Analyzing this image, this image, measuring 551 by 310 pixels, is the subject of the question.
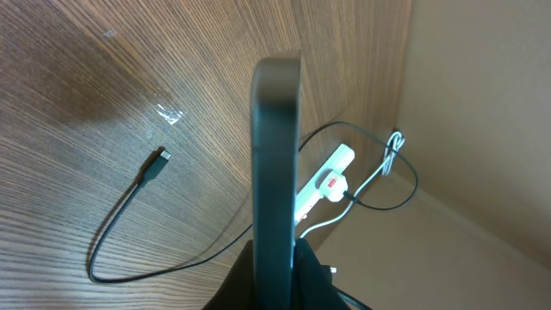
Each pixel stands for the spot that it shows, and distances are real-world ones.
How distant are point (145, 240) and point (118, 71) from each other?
0.633ft

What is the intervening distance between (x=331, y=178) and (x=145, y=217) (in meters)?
0.325

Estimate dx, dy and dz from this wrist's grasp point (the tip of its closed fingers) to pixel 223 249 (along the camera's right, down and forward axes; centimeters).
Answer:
(-8.3, 11.4, 34.7)

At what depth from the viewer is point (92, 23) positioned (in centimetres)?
16.7

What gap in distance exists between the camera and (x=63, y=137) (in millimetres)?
190

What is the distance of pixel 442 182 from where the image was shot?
30.62 inches

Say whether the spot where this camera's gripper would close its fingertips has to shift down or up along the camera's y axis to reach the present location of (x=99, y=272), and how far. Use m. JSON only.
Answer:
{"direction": "down", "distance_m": 0.086}

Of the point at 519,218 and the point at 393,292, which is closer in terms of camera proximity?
the point at 519,218

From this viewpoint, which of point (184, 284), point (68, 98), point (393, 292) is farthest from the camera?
point (393, 292)

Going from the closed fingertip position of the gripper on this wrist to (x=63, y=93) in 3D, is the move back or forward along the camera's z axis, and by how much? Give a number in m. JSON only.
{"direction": "forward", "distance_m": 0.081}

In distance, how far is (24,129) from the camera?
6.79 inches

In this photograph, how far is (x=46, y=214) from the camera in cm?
21.1

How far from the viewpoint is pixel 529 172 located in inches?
20.91

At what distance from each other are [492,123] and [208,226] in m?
0.530

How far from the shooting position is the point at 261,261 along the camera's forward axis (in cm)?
6.2

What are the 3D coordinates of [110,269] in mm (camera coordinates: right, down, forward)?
(-175, 120, 292)

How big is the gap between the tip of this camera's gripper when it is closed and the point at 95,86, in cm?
17.2

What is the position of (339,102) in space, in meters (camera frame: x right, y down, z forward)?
(0.101, -0.086, 0.447)

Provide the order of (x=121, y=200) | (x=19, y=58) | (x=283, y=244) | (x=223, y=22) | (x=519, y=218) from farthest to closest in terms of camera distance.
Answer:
1. (x=519, y=218)
2. (x=121, y=200)
3. (x=223, y=22)
4. (x=19, y=58)
5. (x=283, y=244)

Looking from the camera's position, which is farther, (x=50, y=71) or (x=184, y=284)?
(x=184, y=284)

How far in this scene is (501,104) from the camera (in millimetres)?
466

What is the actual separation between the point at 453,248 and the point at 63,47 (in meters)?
0.959

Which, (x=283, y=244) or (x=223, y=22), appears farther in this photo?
(x=223, y=22)

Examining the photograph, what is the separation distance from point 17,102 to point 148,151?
0.313 feet

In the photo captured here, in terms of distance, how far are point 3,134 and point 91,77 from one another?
0.196ft

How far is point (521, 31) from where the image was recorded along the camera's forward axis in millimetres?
361

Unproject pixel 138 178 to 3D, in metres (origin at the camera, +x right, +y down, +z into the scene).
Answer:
(-0.126, 0.021, 0.254)
